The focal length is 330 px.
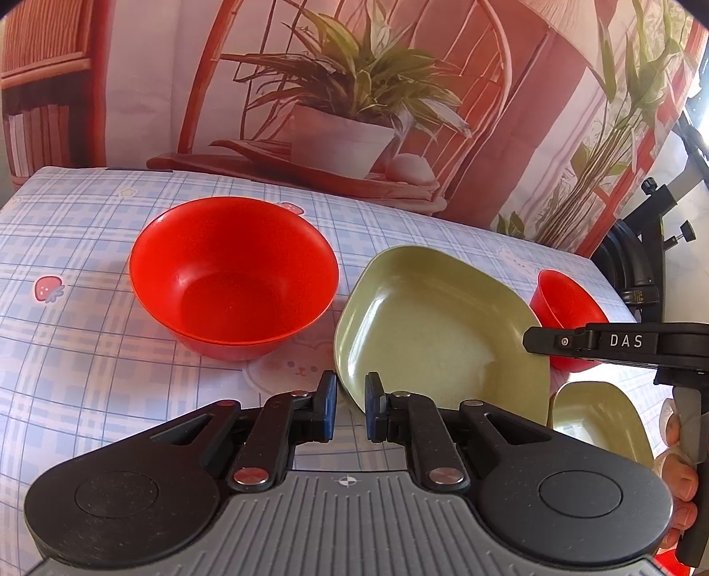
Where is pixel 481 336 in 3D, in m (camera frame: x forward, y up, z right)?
(0.220, -0.026, 0.094)

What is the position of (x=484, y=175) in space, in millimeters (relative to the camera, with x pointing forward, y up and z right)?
(491, 206, 226)

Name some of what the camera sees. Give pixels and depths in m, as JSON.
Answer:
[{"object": "green plate", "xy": [437, 330], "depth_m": 0.218}, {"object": "large red bowl", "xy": [234, 277], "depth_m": 0.214}, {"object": "checked tablecloth", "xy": [67, 355], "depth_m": 0.140}]

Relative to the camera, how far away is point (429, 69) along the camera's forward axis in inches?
13.22

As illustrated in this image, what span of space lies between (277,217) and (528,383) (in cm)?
19.3

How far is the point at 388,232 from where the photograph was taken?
328mm

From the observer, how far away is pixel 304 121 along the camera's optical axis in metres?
0.37

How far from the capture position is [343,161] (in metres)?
0.42

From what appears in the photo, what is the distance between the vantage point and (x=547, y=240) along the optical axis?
62.8 cm

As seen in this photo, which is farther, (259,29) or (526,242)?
(526,242)

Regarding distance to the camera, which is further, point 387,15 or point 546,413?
point 387,15

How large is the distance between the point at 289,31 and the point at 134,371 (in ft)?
1.19

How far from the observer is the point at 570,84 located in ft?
1.15

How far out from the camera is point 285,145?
1.285ft

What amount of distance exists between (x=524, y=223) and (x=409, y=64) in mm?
405

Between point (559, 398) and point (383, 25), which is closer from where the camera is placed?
point (559, 398)

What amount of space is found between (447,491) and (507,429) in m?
0.03

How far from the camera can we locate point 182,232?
7.26 inches
